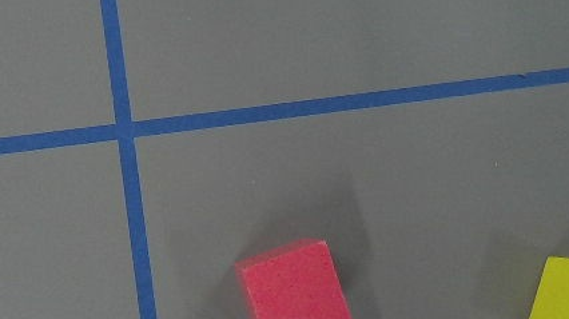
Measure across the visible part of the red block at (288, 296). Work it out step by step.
Physical size ≈ 5.1 cm
Opposite edges: (250, 310), (338, 280)
Size in the image = √((338 - 250)² + (310 - 280)²) = 93 px
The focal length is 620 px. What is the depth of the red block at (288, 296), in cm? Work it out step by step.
Distance from the camera = focal length × physical size / size in the image = 620 × 5.1 / 93 = 34.0 cm
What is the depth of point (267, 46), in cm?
40.1
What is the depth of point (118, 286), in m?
0.375
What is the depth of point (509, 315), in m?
0.402
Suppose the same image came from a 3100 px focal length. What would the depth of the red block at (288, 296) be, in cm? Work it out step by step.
Distance from the camera = focal length × physical size / size in the image = 3100 × 5.1 / 93 = 170.0 cm
